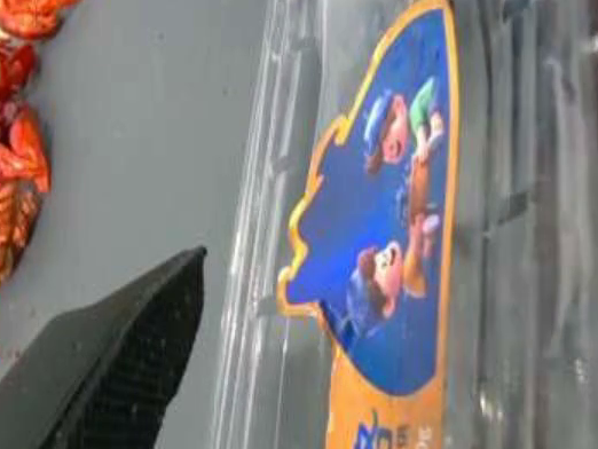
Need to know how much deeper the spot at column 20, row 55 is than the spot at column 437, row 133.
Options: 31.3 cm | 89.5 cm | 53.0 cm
31.3 cm

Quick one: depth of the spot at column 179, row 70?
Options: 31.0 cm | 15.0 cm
31.0 cm

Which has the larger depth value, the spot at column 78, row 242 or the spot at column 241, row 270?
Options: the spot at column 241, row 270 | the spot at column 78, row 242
the spot at column 78, row 242

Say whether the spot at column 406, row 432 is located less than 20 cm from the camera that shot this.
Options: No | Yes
Yes

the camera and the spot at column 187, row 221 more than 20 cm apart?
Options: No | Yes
Yes

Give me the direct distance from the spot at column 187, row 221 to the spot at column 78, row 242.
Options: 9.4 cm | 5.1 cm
9.4 cm

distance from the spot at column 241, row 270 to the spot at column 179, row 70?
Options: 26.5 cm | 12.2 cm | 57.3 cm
12.2 cm

